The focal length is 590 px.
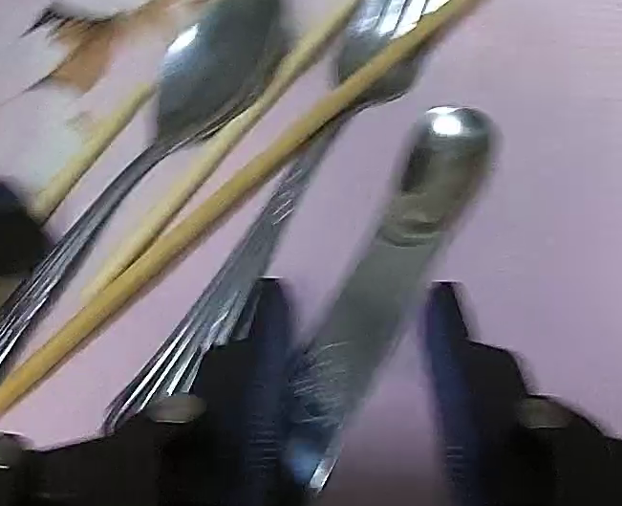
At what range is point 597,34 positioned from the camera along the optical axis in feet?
0.550

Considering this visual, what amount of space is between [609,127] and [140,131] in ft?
0.432

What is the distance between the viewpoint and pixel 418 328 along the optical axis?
0.414 feet

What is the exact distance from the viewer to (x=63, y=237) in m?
0.137

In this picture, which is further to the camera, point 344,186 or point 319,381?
point 344,186

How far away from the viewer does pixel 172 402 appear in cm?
8.8

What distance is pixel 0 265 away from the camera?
4.97 inches

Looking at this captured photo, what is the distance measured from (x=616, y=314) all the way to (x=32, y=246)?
5.53 inches

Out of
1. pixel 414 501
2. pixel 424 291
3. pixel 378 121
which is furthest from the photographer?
pixel 378 121

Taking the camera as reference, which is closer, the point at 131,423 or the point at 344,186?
the point at 131,423

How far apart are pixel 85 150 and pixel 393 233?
0.272 ft

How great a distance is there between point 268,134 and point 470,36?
0.071 metres

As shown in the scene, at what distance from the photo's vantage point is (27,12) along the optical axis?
0.164 meters

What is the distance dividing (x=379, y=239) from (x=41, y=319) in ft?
0.267

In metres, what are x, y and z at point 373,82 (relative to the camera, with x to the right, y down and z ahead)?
(0.017, -0.047, 0.156)

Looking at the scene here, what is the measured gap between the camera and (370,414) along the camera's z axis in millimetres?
118

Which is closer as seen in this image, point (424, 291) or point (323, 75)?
point (424, 291)

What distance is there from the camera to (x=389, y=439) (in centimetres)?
11.6

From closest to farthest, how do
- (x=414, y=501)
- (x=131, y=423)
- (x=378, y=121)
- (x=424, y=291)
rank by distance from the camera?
(x=131, y=423) → (x=414, y=501) → (x=424, y=291) → (x=378, y=121)

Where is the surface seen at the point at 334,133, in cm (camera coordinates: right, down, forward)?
(0.6, -3.1, 15.0)

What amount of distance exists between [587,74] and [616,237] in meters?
0.056

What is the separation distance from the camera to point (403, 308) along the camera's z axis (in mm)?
128

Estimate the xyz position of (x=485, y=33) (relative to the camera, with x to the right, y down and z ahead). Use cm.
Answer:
(5.4, -6.7, 16.6)
